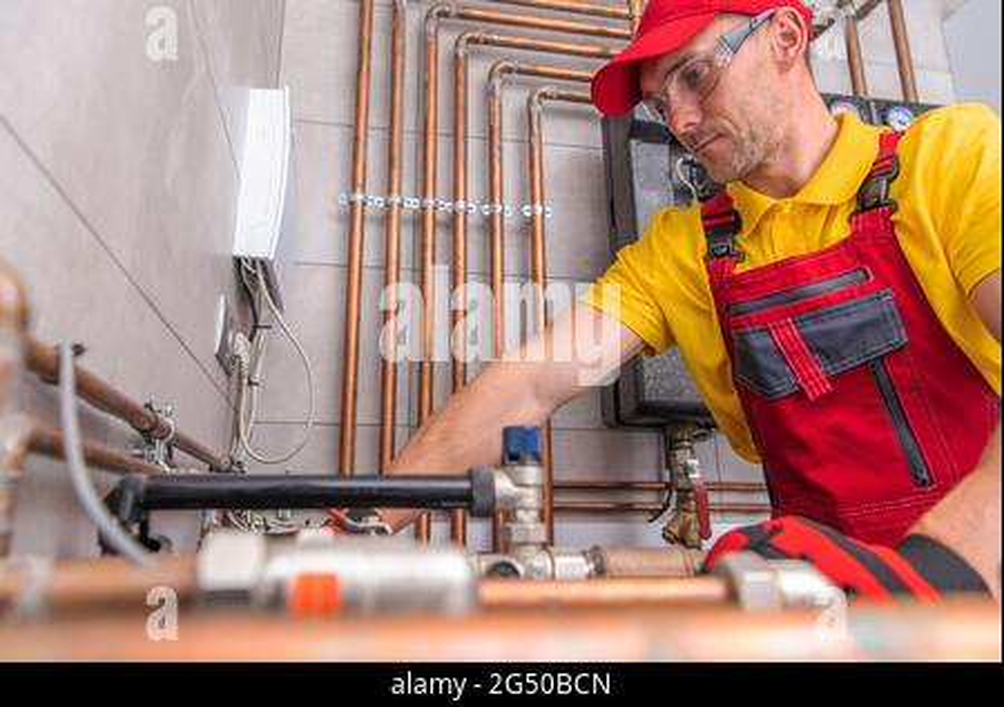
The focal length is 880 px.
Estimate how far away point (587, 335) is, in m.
1.53
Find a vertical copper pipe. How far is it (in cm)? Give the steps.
Pixel: (429, 219)
Endpoints: (420, 540), (433, 5)
Span in pixels = √((433 - 420)² + (540 - 5)²) = 535 px
Physical span ≈ 134.2 cm
Depth = focal length · physical span / span in pixels = 880 · 134.2 / 535 = 220.7 cm
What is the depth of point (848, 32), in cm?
254.7
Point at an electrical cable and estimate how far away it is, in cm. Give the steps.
Pixel: (83, 473)
Endpoints: (61, 346), (134, 563)
Span in pixels = √((134 - 61)² + (563 - 346)²) = 229 px
Physical span ≈ 17.8 cm
Depth = focal length · physical span / span in pixels = 880 · 17.8 / 229 = 68.4 cm
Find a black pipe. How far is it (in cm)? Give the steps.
Pixel: (300, 491)
Endpoints: (108, 500), (491, 491)
Span in pixels = √((491 - 108)² + (500 - 491)²) = 383 px
Physical span ≈ 37.6 cm
Depth = focal length · physical span / span in pixels = 880 · 37.6 / 383 = 86.4 cm
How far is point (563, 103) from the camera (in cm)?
240.4
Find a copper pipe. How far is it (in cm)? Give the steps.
Pixel: (460, 253)
Endpoints: (456, 543), (465, 34)
Span in pixels = √((465 - 456)² + (543 - 34)²) = 509 px
Physical span ≈ 131.9 cm
Depth = focal length · physical span / span in pixels = 880 · 131.9 / 509 = 228.0 cm
